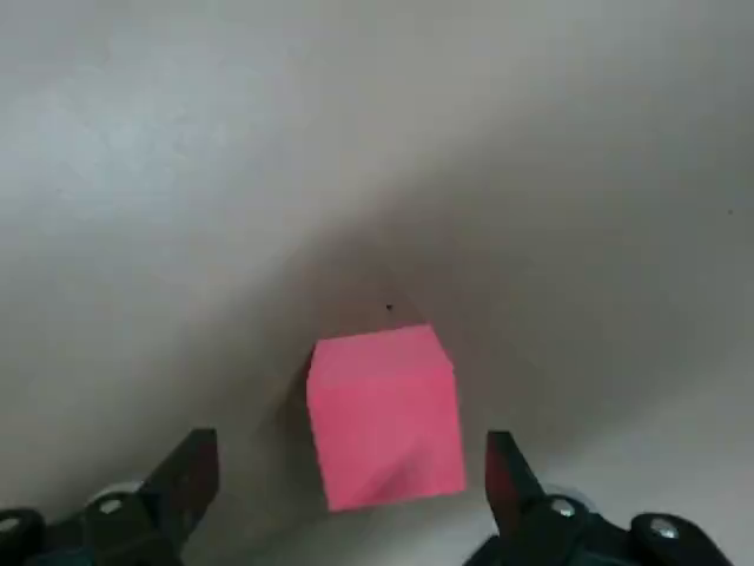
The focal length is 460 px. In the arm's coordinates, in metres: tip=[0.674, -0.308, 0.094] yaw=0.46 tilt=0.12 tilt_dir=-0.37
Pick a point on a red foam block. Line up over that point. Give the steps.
Red foam block: at (385, 415)
Going straight down, the gripper lands at: (353, 397)
Offset right in the picture: about 0.013 m
Offset up in the picture: about -0.009 m
Picture right, in the arm's axes = (cos(yaw), sin(yaw)) = (cos(0.46), sin(0.46)) = (0.896, 0.444)
Picture up, in the arm's axes = (-sin(yaw), cos(yaw)) = (-0.444, 0.896)
Move = offset right * picture right + offset up * picture up = 0.013 * (0.896, 0.444) + (-0.009) * (-0.444, 0.896) = (0.016, -0.002) m
New position = tip + move = (0.674, -0.308) + (0.016, -0.002) = (0.690, -0.310) m
Distance to move = sqrt(0.016^2 + (-0.002)^2) = 0.016 m
Already lined up (within 0.02 m)? 0.016 < 0.02, so yes
